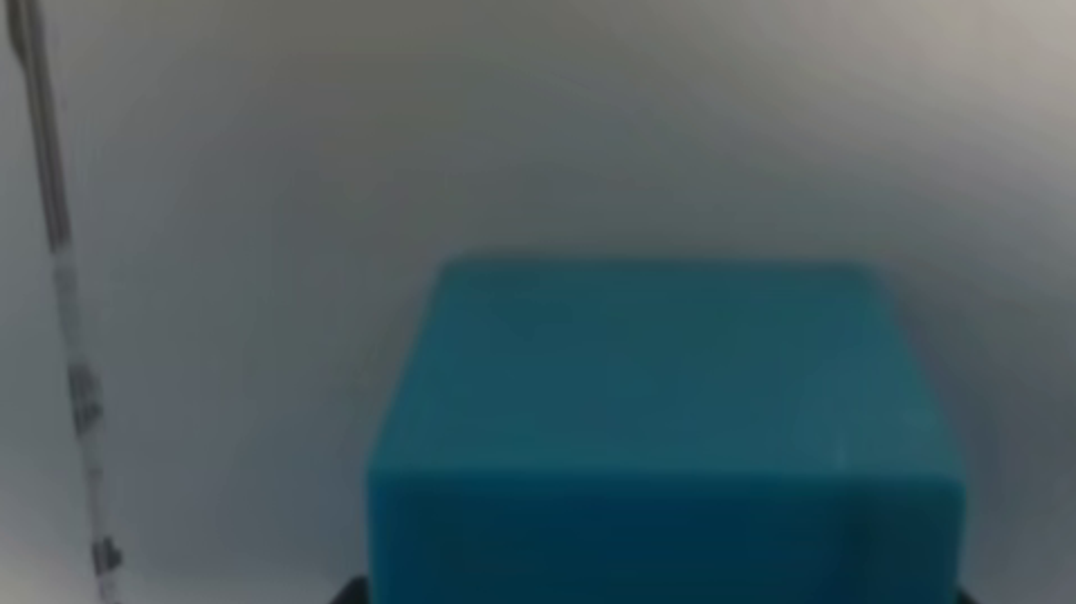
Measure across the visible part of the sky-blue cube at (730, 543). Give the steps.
Physical span ≈ 4.1 cm
Edges: (371, 543), (960, 543)
Span in the image = 960 - 371 = 589 px
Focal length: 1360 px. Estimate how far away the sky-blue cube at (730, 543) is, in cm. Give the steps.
Depth = focal length * physical span / span in the image = 1360 * 4.1 / 589 = 9.5 cm
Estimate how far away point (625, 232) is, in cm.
13.0
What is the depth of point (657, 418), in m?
0.101
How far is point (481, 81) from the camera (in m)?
0.124
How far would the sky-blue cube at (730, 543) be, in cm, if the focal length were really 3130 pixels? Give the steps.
Depth = focal length * physical span / span in the image = 3130 * 4.1 / 589 = 21.8 cm
